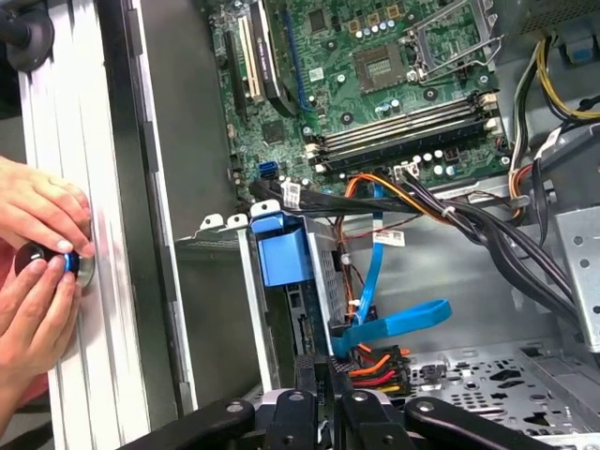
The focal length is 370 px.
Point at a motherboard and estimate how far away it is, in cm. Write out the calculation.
Location: (340, 88)
Endpoints: (222, 102), (496, 80)
Apparent size = √((496 - 222)² + (102 - 80)²) = 275 px
Real size ≈ 25.9 cm
Distance = focal length · real size / apparent size = 370 · 25.9 / 275 = 34.8 cm
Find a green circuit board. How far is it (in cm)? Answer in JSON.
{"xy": [338, 51], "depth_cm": 35.3}
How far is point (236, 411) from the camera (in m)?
0.102
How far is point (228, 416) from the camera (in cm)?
9.9
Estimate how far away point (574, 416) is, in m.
0.188
